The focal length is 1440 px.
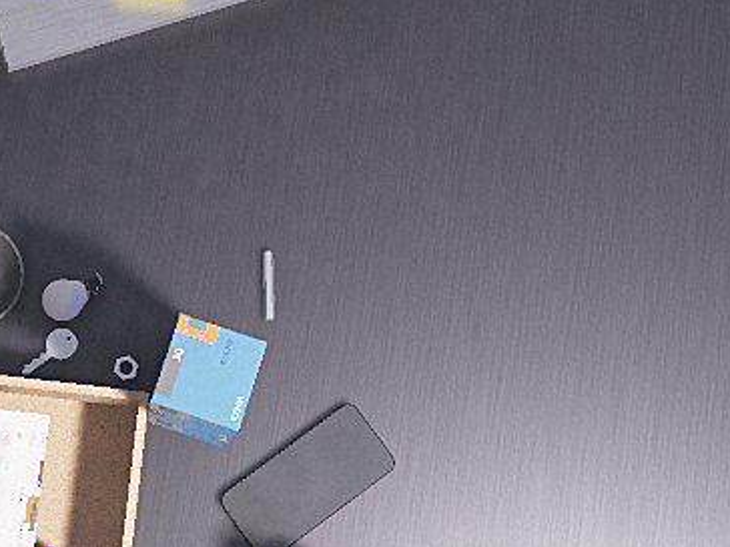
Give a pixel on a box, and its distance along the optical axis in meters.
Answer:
(205, 381), 1.080 meters

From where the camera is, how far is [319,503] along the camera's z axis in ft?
4.157

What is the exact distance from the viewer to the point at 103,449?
1250 millimetres

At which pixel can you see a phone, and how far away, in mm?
(307, 481), 1269 mm

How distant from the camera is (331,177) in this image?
52.36 inches

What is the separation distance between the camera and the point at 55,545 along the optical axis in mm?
1228

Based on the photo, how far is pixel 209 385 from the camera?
1.080 metres

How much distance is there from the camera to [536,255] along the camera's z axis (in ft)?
4.420

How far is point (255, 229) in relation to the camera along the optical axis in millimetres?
1310

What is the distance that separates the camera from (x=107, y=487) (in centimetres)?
124.4
